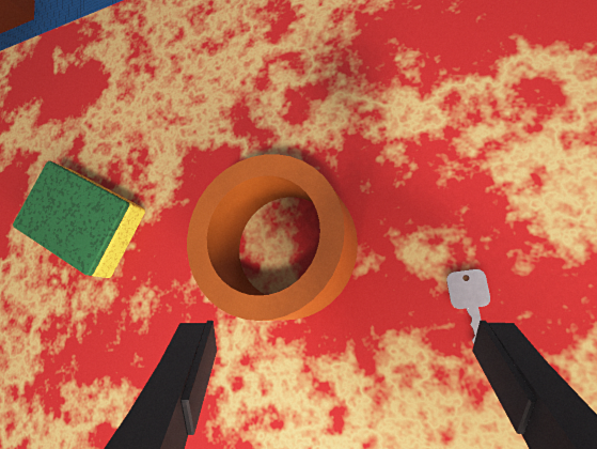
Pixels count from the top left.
<question>How far back is the surface at x=286, y=114 relative to the key at x=469, y=293, as seen by the camera? Tell me briefly.</question>
<answer>The surface at x=286, y=114 is farther by 72 millimeters.</answer>
<question>I'm trying to figure out if the sponge at x=78, y=220 or the surface at x=593, y=0 is closer to the camera. Which? Tell me briefly.</question>
<answer>The surface at x=593, y=0, I think.</answer>
<question>Is the surface at x=370, y=294 more distant from the camera than 200 millimeters? True or false?</question>
<answer>True.</answer>
<question>The surface at x=105, y=346 and the surface at x=563, y=166: which is further from the camera? Tell me briefly.</question>
<answer>The surface at x=105, y=346 is the farther one.</answer>
<question>How far does the camera sit from the surface at x=556, y=247? Tell me briefly.</question>
<answer>236 millimeters or so.</answer>
<question>Estimate how far from the lens the surface at x=217, y=418 is. Tell me briefly.</question>
<answer>Close to 277 millimeters.</answer>
<question>Give the 3D distance separating the sponge at x=78, y=220 and the key at x=469, y=293. Tell me briefly.</question>
<answer>Estimated: 299 millimeters.</answer>
